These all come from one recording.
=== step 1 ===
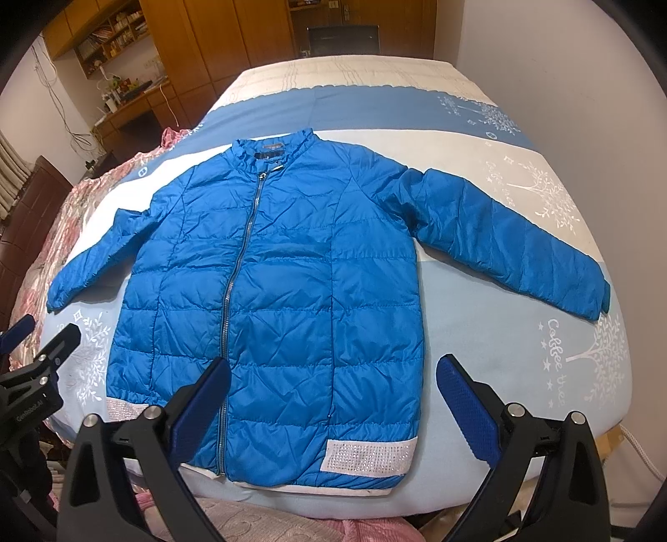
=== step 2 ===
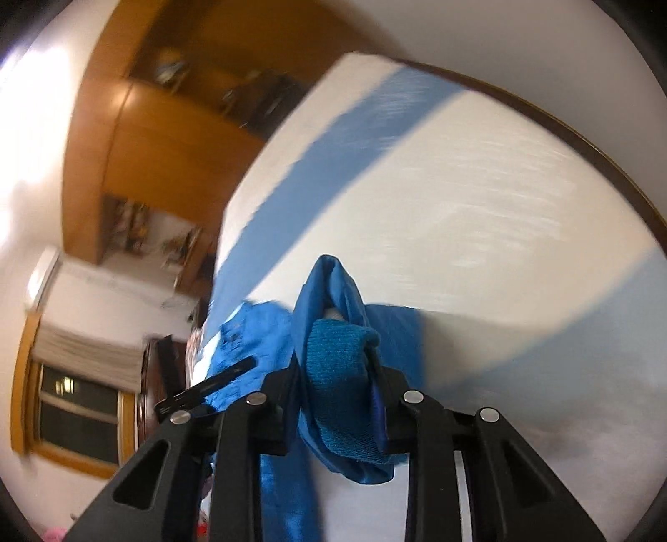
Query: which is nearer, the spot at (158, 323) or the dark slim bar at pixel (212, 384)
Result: The dark slim bar at pixel (212, 384).
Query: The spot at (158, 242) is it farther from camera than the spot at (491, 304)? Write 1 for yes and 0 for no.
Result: 1
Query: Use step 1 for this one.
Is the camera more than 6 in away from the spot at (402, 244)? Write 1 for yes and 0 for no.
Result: 1
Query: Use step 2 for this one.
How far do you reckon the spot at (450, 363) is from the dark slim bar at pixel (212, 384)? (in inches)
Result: 10.7 in.
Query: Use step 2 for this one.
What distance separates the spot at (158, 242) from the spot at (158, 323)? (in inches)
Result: 42.9 in.
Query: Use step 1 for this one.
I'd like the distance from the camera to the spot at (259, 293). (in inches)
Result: 11.4 in.
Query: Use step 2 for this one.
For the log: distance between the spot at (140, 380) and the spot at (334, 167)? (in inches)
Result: 105.6 in.
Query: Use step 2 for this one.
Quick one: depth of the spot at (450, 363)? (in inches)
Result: 8.0 in.
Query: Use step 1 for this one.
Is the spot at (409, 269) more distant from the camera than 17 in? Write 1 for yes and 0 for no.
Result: 0
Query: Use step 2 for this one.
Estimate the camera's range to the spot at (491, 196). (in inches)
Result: 8.4 in.
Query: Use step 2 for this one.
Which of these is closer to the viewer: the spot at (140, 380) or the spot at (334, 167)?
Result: The spot at (334, 167).
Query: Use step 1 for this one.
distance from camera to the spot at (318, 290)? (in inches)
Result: 11.4 in.
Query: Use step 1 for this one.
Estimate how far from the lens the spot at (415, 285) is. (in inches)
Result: 11.4 in.
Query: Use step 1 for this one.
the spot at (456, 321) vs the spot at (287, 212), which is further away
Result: The spot at (287, 212).
